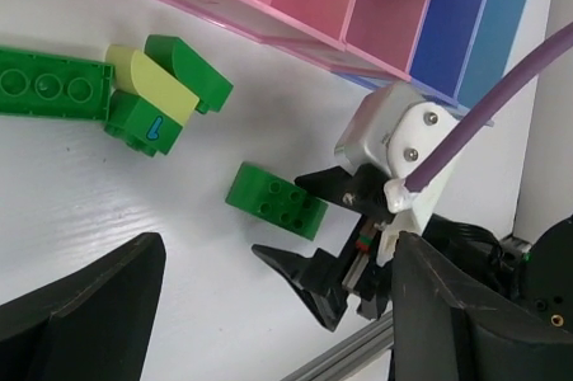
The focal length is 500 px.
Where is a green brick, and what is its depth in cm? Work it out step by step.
Position in the image: (29, 84)
Opposite edges: (40, 116), (45, 54)
Apparent size = sqrt((45 - 40)^2 + (116 - 54)^2) = 62 px
Actual size: about 3.1 cm
Distance from the camera = focal length * actual size / apparent size = 500 * 3.1 / 62 = 25.0 cm
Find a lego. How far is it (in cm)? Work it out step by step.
Position in the image: (170, 52)
Opposite edges: (148, 38), (223, 105)
Apparent size = sqrt((223 - 148)^2 + (105 - 38)^2) = 101 px
Actual size: about 5.6 cm
Distance from the camera = focal length * actual size / apparent size = 500 * 5.6 / 101 = 27.7 cm
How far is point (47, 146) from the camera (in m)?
0.263
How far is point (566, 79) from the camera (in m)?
0.710
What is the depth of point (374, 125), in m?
0.202
